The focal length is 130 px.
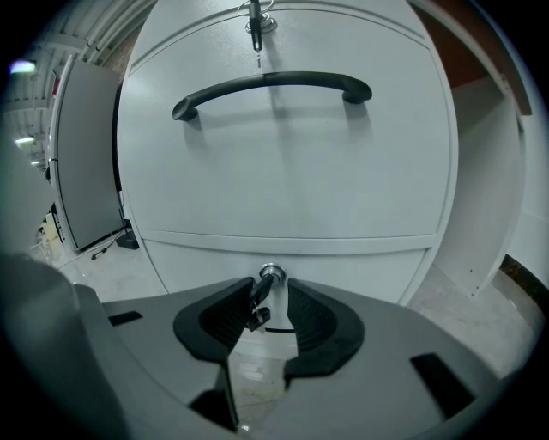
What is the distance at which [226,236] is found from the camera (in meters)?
0.088

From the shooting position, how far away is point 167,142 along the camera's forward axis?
0.069 meters

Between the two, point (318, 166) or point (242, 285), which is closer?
point (318, 166)

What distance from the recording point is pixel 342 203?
0.070 meters

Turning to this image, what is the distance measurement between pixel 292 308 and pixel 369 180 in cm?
11.2

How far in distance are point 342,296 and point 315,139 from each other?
0.095 m

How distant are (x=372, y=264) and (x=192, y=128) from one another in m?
0.162

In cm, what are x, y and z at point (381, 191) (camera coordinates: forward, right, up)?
(6.5, 6.6, 1.5)

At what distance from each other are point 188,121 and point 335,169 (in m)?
0.095

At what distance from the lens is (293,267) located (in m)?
0.096

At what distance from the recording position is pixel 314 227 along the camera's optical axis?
7.8 cm

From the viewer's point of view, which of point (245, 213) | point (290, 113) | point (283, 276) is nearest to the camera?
point (290, 113)

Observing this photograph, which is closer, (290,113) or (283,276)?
(290,113)

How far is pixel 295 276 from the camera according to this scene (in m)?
0.104

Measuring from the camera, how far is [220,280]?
0.373 ft

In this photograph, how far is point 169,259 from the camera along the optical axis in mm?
117

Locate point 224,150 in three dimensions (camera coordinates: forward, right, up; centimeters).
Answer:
(6.8, -2.8, 3.8)
